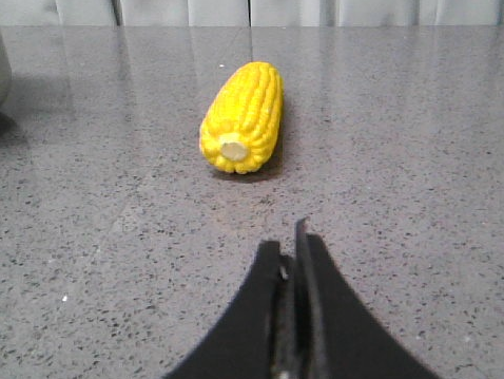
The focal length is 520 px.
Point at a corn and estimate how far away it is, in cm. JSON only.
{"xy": [241, 116], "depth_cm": 32.9}
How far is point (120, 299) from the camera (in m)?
0.24
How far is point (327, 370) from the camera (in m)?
0.07
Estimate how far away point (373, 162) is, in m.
0.36
